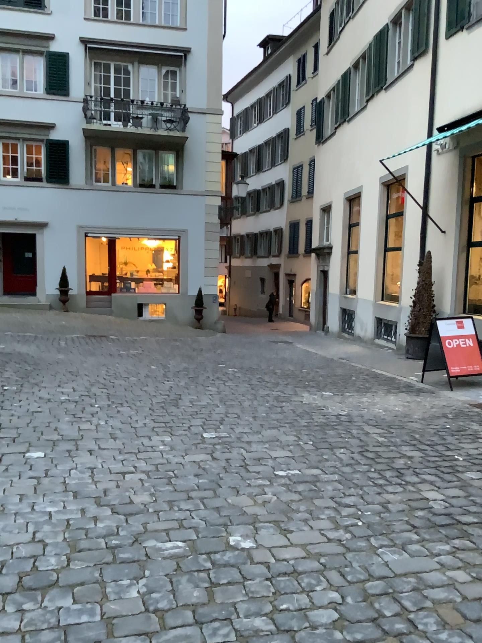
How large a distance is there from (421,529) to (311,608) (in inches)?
39.3

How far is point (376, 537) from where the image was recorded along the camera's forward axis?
108 inches

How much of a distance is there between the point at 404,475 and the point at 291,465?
78cm

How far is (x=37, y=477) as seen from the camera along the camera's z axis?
3.26 metres

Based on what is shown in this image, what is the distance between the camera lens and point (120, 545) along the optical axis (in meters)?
2.52

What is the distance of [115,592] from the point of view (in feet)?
7.06

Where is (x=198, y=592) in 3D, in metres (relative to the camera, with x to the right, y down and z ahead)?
(-0.17, 1.13, 2.18)

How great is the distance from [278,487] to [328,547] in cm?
78

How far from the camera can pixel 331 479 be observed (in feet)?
11.7

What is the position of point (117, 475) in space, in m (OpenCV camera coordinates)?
(-0.78, 1.02, 3.40)

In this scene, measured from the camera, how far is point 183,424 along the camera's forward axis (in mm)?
4695

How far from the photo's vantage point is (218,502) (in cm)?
309

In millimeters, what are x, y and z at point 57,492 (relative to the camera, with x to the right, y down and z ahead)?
(-1043, 1017, 3064)

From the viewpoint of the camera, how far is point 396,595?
2256 mm

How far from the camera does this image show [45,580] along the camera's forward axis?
2211mm
